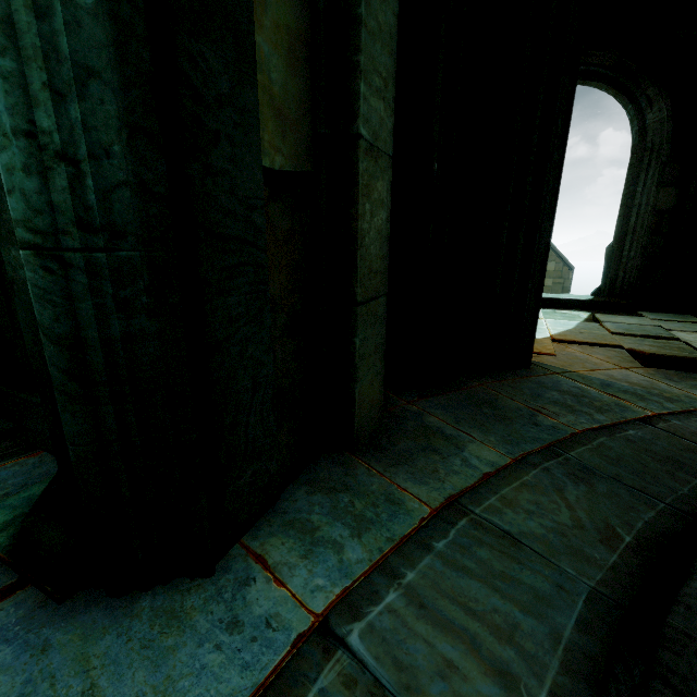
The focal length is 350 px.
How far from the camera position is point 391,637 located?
112 cm

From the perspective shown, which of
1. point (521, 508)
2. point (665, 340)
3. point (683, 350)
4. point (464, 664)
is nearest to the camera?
point (464, 664)

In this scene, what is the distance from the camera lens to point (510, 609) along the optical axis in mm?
1215

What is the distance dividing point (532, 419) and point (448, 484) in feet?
3.59

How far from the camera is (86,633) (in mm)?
1130

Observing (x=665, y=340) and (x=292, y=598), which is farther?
(x=665, y=340)

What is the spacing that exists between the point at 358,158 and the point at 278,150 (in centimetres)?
44

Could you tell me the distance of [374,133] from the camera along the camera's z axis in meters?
1.79

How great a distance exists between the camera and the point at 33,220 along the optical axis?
0.89 meters

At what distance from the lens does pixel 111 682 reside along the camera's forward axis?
1.00 metres

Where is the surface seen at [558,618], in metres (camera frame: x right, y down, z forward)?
(0.71, 0.92, 1.19)

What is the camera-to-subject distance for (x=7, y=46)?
0.80 meters

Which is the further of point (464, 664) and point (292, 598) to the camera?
point (292, 598)

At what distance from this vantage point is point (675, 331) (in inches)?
209

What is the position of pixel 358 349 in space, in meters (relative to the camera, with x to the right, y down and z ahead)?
(0.06, 0.00, 1.97)

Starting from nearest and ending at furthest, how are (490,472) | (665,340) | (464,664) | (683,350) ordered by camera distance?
(464,664) < (490,472) < (683,350) < (665,340)

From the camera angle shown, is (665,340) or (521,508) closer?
(521,508)

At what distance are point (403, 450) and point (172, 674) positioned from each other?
146 cm

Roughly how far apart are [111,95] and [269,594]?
1.61m

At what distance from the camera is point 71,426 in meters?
1.05

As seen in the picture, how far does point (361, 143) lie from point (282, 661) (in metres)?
2.04

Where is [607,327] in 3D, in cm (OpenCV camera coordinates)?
(397, -33, 536)

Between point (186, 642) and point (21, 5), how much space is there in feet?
5.73
